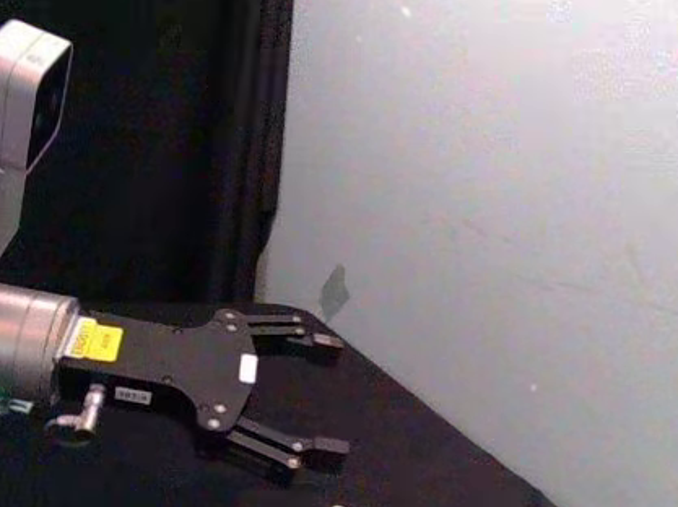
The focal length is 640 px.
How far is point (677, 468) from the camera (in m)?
0.424
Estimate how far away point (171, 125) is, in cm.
88.8
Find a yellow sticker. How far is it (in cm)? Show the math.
Position in the image: (93, 342)
Opposite edges: (74, 335), (118, 350)
Apparent size = √((118 - 74)² + (350 - 335)²) = 46 px
Real size ≈ 2.4 cm
Distance = focal length · real size / apparent size = 640 · 2.4 / 46 = 33.4 cm
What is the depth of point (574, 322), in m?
0.494
